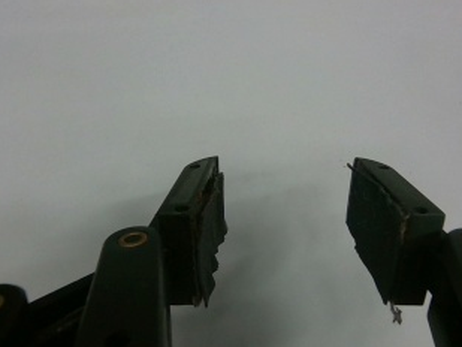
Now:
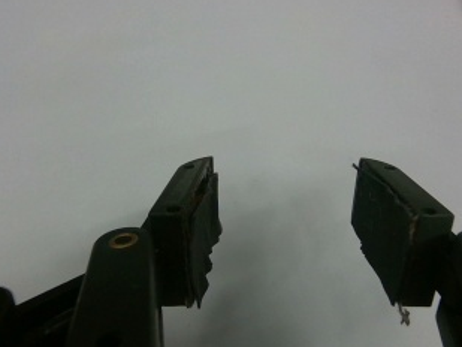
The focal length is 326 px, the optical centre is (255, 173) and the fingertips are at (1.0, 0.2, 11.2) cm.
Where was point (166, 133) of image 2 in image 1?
[173, 118]
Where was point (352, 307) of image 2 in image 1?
[346, 301]
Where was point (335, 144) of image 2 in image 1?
[342, 137]
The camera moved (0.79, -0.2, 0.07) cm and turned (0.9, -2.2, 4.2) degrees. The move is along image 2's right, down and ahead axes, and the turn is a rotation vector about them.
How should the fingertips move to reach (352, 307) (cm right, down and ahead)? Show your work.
Match in image 1: (346, 301)
Lens distortion: small
With the camera's turn undone = (346, 301) rotated by (-0.9, 2.2, -4.2) degrees = (370, 301)
Parallax in x = 370 - 352 = 18 px
Pixels from centre = 370 - 255 = 115 px
Depth = (focal length × move right - pixels from centre × move ahead) / parallax = (326 × 0.79 - 115 × 0.07) / 18 = (257.54 - 8.05) / 18 = 249.49 / 18 = 13.9 cm
Right of the camera = (x - centre x) × depth / focal length = (352 - 255) × 13.9 / 326 = 4.1 cm
Down from the camera = (y - centre y) × depth / focal length = (307 - 173) × 13.9 / 326 = 5.7 cm
Offset = (right, down, depth) - fingertips = (4.1, 5.7, 13.9) - (1.0, 0.2, 11.2) = (3.1, 5.5, 2.7) cm
If I closed now, would that point be between the fingertips? no
